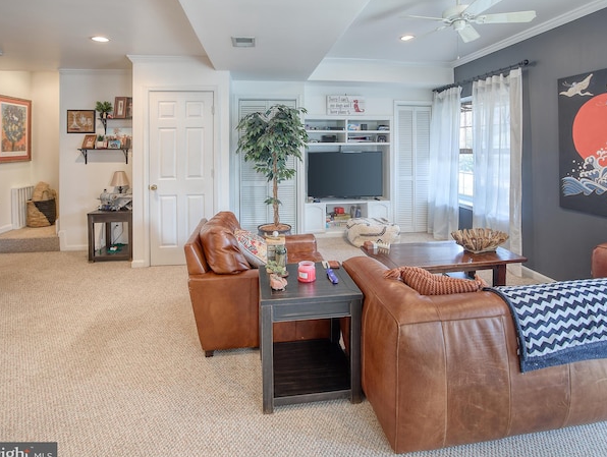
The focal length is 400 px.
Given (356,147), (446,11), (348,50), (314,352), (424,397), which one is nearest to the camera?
(424,397)

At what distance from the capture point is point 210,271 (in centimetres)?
254

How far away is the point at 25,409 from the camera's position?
2.04 metres

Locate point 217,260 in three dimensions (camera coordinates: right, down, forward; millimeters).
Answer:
(-529, 193, 2481)

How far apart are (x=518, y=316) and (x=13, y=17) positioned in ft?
14.1

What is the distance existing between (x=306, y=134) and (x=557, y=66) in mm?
2677

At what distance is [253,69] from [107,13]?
5.77 feet

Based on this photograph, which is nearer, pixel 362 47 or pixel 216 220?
pixel 216 220

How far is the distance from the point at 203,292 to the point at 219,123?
277cm

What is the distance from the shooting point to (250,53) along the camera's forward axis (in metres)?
3.96

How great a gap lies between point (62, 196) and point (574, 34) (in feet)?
19.8

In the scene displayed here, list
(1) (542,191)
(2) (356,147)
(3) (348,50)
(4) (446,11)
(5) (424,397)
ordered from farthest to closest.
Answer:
(2) (356,147) > (3) (348,50) > (1) (542,191) > (4) (446,11) > (5) (424,397)

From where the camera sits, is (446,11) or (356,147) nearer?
(446,11)

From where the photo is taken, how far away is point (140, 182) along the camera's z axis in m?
4.65

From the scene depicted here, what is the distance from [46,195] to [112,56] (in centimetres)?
263

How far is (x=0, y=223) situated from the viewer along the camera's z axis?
555 cm

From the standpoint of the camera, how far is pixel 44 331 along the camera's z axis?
298cm

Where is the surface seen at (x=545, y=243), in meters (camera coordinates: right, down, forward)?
(2.45, 0.15, 4.10)

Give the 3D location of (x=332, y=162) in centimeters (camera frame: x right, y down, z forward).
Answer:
(44, -101, 611)

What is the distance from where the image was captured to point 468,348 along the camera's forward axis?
62.1 inches

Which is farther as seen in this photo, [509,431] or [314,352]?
[314,352]

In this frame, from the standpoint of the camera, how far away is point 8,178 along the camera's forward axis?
18.5 ft

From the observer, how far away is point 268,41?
3.57 metres
